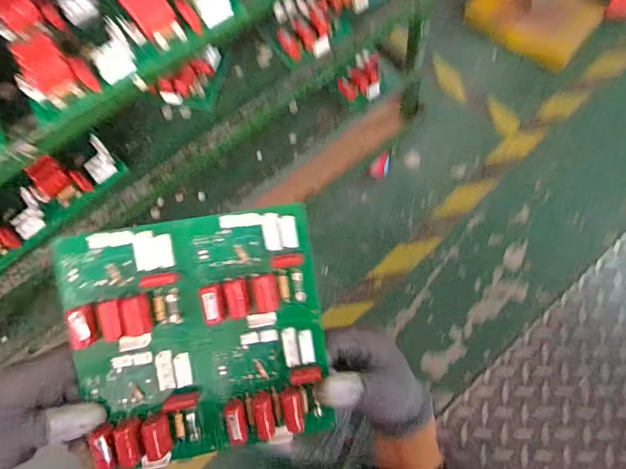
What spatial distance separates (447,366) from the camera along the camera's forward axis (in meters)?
0.63

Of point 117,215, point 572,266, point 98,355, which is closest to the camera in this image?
point 98,355

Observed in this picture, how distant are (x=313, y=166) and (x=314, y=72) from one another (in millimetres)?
190

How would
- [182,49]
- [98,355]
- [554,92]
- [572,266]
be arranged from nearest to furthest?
[98,355]
[182,49]
[572,266]
[554,92]

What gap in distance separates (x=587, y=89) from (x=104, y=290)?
3.175 feet

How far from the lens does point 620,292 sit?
62.9 cm

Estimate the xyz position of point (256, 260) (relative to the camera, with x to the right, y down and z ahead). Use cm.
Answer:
(-4.1, 2.0, 30.0)

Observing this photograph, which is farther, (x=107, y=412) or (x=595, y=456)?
(x=595, y=456)

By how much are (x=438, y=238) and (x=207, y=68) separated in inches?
18.68

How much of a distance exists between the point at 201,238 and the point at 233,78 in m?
0.26

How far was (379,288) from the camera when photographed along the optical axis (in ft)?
2.29

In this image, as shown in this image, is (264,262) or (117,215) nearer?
(264,262)

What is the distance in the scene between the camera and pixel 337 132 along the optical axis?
0.57 metres

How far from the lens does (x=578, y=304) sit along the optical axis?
24.55 inches

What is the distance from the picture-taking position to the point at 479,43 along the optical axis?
857mm

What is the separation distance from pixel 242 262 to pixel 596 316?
613mm

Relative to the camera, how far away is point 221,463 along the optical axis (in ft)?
2.04

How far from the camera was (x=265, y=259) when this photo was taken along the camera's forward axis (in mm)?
300

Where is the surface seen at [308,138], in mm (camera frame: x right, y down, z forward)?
(-5, -137, 570)

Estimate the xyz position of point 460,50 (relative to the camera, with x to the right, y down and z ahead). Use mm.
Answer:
(327, -407, 860)

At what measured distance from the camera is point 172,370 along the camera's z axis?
0.967 feet

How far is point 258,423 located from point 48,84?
29.2 cm

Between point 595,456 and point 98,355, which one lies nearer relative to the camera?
point 98,355
